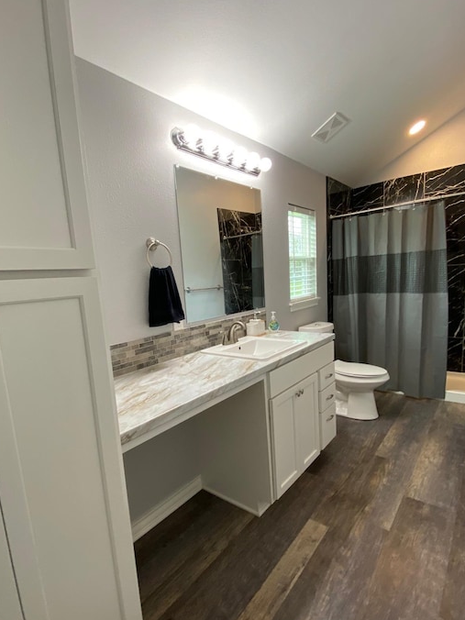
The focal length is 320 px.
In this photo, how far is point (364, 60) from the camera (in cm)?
208

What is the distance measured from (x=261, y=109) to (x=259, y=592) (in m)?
2.53

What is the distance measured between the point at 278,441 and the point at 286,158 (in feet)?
7.16

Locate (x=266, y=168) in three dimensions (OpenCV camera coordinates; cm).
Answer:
(23, -99, 237)

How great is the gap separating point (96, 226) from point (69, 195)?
0.72 meters

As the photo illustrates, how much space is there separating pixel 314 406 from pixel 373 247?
6.37ft

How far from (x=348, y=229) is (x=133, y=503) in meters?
3.04

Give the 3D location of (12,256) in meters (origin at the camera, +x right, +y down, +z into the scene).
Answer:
(-0.47, -0.11, 0.65)

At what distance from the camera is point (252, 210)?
235cm

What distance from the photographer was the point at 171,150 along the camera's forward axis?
5.81 feet

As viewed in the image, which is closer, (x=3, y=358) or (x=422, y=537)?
(x=3, y=358)

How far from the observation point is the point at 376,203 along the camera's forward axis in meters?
3.63

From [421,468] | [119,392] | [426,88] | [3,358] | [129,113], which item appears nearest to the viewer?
[3,358]

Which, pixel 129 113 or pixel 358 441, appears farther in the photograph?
pixel 358 441

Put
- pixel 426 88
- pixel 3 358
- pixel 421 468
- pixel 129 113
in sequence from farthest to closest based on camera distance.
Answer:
pixel 426 88
pixel 421 468
pixel 129 113
pixel 3 358

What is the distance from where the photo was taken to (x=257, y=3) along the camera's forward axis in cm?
149

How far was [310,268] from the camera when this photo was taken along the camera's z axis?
3178 mm

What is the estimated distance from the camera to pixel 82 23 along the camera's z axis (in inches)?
49.3

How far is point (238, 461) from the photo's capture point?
1.75 m

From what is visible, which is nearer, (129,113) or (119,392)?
(119,392)

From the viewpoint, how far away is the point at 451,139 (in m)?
3.30

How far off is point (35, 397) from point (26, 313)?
191mm

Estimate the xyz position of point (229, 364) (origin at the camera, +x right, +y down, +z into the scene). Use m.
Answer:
(-0.02, 0.29, 1.63)
